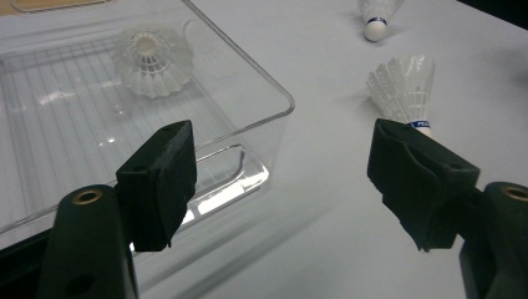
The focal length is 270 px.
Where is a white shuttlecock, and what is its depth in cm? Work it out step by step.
Position in the image: (152, 52)
Edges: (113, 61), (191, 61)
Size in pixels = 191 - 113 = 78 px
Actual size ≈ 7.6 cm
Distance = focal length * actual size / size in pixels = 270 * 7.6 / 78 = 26.3 cm
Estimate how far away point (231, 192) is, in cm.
19.7
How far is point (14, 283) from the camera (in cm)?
6.0
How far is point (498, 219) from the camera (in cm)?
6.1
